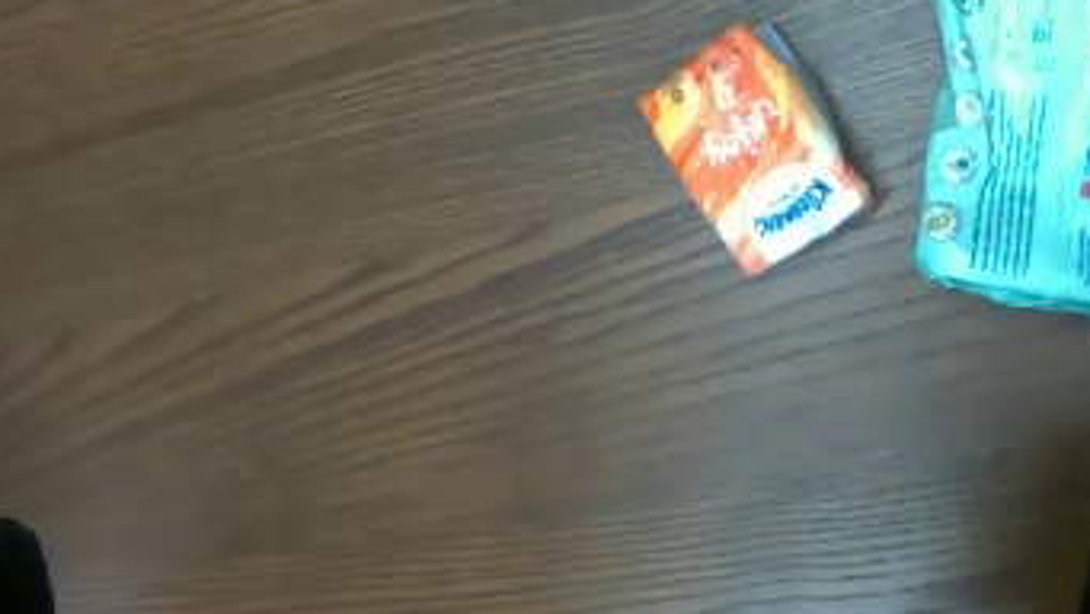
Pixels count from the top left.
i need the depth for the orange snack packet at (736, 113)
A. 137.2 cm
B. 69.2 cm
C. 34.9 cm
C. 34.9 cm
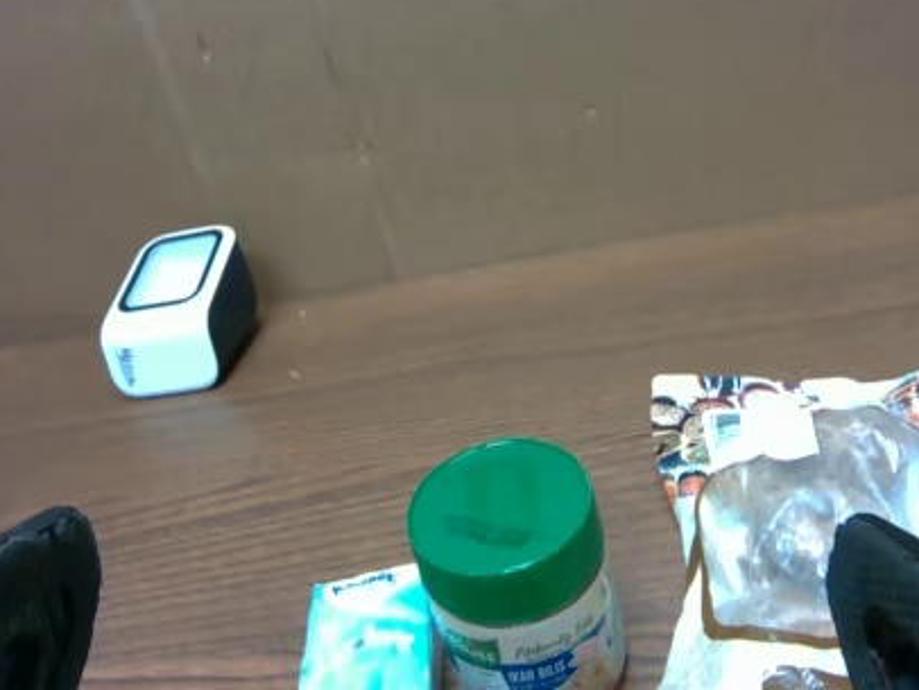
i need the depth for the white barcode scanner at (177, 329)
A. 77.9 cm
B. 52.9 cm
B. 52.9 cm
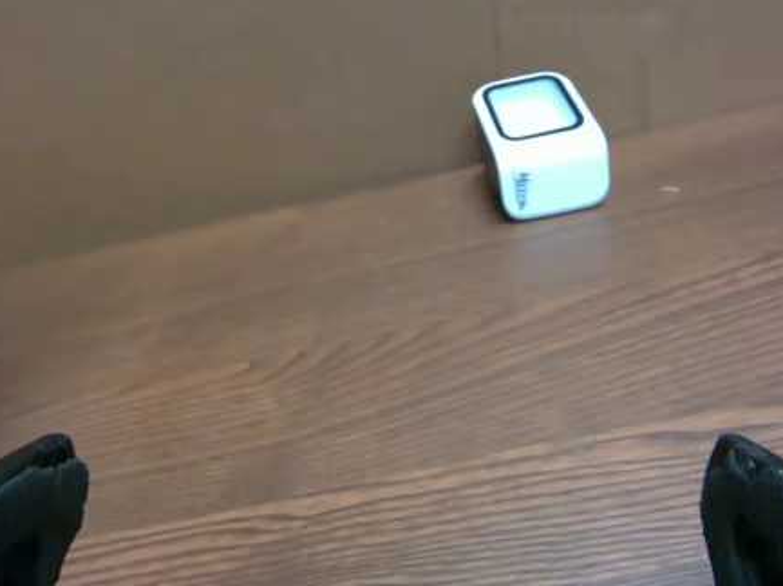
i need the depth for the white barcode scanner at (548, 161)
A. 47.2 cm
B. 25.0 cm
A. 47.2 cm
